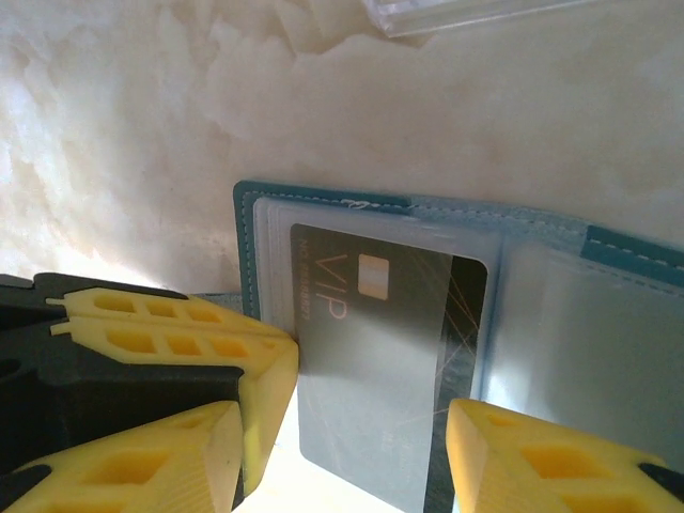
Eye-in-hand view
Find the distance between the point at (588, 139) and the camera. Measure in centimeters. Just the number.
8.6
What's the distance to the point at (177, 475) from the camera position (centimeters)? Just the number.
6.2
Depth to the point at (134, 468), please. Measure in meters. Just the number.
0.071
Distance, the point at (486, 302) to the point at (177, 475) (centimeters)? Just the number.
7.3
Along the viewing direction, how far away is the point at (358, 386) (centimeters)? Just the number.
12.4
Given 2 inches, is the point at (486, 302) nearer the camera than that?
nope
